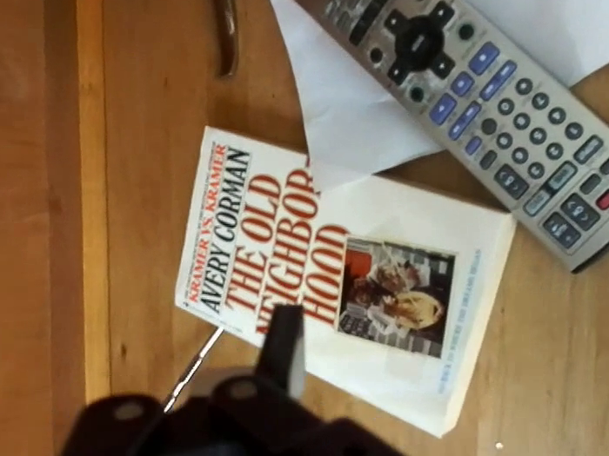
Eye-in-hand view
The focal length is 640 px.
Tell me the distance from the camera to pixel (190, 84). In inches, please.
Answer:
14.7 inches, roughly.
Pixel (588, 338) is how far from the camera? In inches, please.
Answer:
That's 9.5 inches.
Which is the more distant of pixel (242, 170) and pixel (150, 174)?
Answer:
pixel (150, 174)
